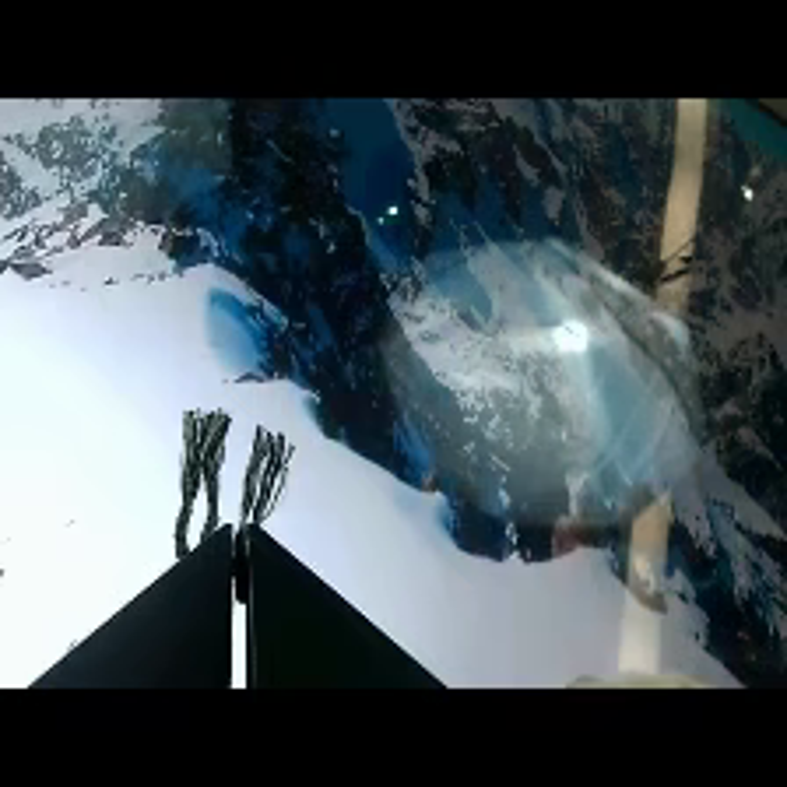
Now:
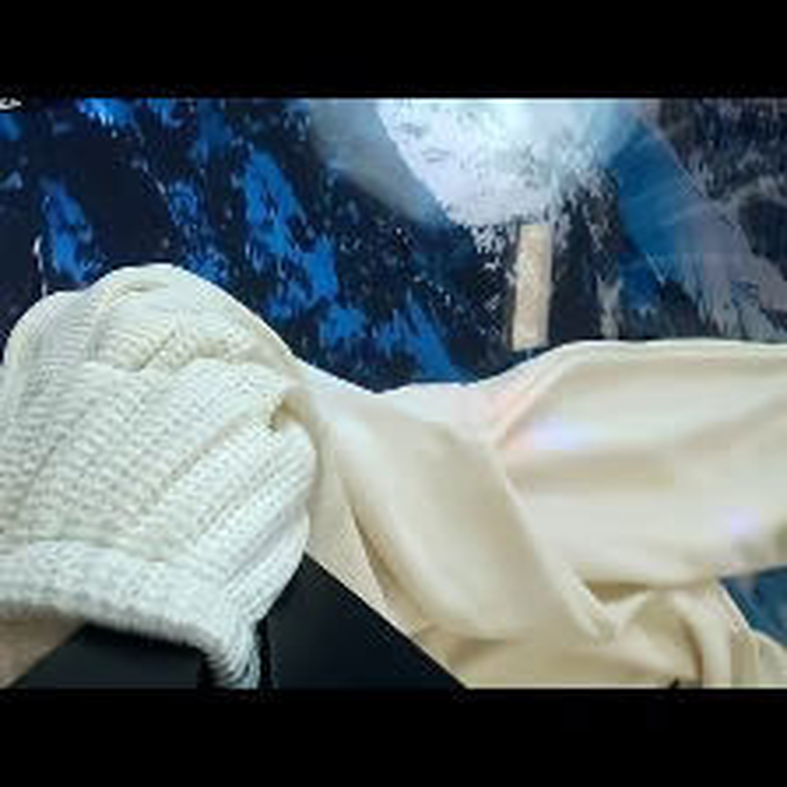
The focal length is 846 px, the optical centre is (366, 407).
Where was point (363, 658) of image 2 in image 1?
on the gripper
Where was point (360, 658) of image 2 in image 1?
on the gripper
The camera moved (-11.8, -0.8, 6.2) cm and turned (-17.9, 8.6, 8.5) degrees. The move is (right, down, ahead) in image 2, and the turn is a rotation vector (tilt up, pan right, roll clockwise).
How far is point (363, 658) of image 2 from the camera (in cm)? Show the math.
In image 1: it moves with the camera, so can't triangulate
Depth ≈ 10.7 cm
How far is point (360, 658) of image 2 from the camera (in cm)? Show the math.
In image 1: it moves with the camera, so can't triangulate
Depth ≈ 10.7 cm
